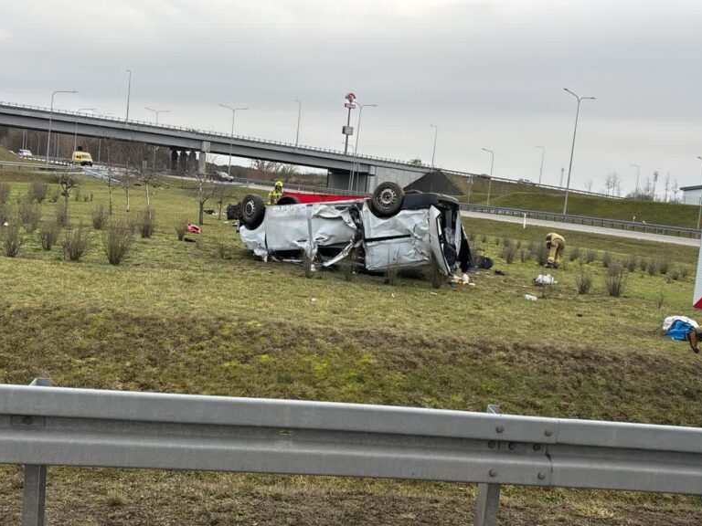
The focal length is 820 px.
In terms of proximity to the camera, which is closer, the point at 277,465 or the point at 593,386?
the point at 277,465

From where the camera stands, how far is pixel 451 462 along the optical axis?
391 centimetres

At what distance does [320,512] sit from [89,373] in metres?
4.54

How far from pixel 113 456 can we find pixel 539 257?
22.4 metres

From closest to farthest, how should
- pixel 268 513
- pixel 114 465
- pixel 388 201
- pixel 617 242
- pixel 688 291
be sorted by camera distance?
pixel 114 465, pixel 268 513, pixel 388 201, pixel 688 291, pixel 617 242

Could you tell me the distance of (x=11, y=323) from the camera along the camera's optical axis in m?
9.32

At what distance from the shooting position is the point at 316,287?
1385 cm

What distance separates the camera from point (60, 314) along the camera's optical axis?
31.8 ft

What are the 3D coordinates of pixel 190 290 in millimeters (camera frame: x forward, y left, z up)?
(12172, 2380, -414)

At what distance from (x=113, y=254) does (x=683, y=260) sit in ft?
94.8

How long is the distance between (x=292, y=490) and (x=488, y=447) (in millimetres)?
1563

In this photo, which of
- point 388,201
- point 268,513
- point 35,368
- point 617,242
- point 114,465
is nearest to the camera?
point 114,465

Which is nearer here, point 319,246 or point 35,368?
point 35,368

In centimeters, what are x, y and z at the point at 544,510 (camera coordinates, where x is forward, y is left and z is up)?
(502, -119, -153)

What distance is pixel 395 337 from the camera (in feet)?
33.3

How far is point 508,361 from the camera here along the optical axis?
32.5 ft

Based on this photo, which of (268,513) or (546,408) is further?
(546,408)

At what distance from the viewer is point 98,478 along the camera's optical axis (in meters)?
6.32

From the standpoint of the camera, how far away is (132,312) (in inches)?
394

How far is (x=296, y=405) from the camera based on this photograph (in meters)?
3.74

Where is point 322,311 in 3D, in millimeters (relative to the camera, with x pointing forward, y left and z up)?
(11531, 405, -689)

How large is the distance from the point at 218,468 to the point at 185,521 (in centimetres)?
82

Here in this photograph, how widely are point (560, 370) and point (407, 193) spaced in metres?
6.70
